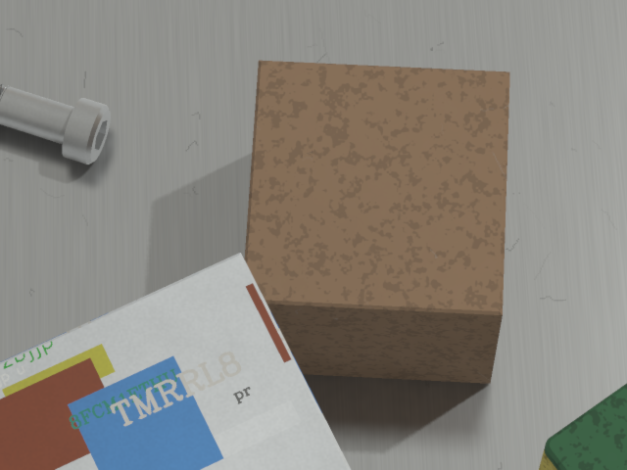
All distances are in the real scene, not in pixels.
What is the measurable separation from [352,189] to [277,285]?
0.034 m

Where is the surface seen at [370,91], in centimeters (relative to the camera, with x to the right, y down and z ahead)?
(1.6, -4.0, 69.7)

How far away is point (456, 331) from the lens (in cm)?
68.9

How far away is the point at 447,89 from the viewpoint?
69.7 centimetres

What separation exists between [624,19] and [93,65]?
0.163 meters

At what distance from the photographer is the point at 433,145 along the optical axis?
69.1 cm

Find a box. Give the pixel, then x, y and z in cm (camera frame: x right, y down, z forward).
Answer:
(381, 216), at (1.8, -0.5, 68.4)

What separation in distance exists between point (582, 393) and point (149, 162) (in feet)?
0.481

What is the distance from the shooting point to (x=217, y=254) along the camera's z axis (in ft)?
2.454

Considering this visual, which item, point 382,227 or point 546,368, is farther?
point 546,368

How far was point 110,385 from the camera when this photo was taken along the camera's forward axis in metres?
0.558

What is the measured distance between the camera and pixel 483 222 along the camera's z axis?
26.90 inches

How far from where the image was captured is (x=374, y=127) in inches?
27.31

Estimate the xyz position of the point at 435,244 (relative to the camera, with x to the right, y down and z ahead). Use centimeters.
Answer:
(3.3, 0.3, 68.1)

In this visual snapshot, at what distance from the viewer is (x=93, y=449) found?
21.78 inches

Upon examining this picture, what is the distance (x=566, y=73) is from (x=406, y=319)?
0.122 metres

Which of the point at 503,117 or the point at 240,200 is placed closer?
the point at 503,117

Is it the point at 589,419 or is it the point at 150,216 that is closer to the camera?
the point at 589,419
